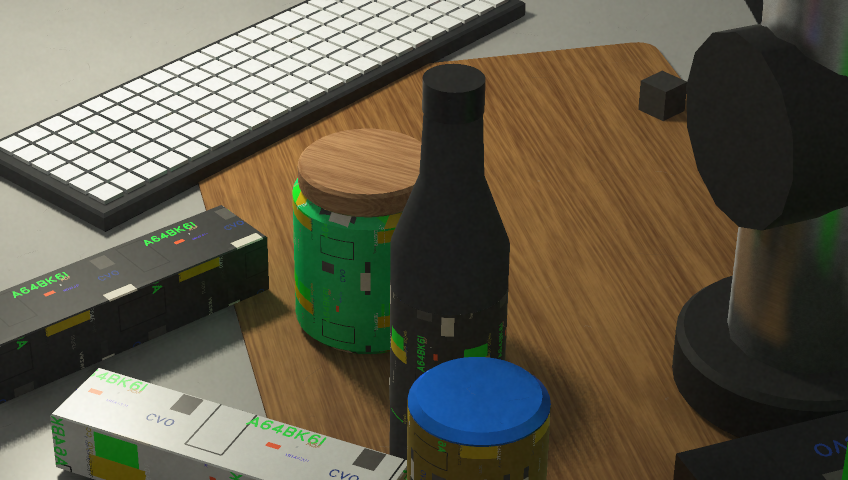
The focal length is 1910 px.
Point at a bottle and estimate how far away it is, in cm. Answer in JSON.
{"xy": [446, 246], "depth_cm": 93.1}
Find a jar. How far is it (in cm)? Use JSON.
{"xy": [350, 234], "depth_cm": 106.5}
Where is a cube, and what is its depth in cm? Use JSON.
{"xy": [662, 95], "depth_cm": 135.0}
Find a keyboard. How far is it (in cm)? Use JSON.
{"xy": [233, 100], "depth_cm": 134.9}
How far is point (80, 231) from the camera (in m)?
1.230
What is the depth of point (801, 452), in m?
0.983
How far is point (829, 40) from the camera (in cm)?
94.3
